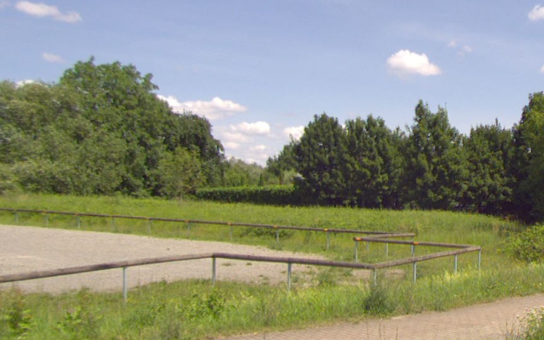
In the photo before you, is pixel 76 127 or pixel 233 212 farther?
pixel 76 127

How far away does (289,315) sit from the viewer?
8.82m

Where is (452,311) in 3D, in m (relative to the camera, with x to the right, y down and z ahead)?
(2.76, 2.08, 9.19)

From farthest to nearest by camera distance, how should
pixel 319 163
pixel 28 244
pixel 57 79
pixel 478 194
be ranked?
pixel 57 79 → pixel 319 163 → pixel 478 194 → pixel 28 244

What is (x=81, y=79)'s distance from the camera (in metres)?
86.8

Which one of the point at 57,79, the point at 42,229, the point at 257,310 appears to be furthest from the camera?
the point at 57,79

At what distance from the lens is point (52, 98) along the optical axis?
79.2 m

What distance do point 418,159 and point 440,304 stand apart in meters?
44.8

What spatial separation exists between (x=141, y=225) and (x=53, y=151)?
1463 inches

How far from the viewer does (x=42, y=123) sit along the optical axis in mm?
80099

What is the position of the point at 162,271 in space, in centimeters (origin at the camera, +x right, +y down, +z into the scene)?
(-327, 304, 2023)

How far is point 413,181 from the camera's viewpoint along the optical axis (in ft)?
177

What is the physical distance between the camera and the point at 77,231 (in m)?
36.4

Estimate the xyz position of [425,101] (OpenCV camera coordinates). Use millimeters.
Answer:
(13852, -6051, 55463)

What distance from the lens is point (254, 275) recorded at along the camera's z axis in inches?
764

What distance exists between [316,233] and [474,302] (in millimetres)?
23939

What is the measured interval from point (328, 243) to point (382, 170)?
33.1 meters

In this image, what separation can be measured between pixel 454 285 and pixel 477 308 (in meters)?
1.97

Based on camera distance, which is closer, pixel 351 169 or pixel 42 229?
pixel 42 229

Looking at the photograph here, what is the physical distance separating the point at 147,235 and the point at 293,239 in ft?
24.9

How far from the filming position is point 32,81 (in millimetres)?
79031

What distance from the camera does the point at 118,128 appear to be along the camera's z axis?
85.6 m

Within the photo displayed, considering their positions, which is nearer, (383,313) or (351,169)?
(383,313)
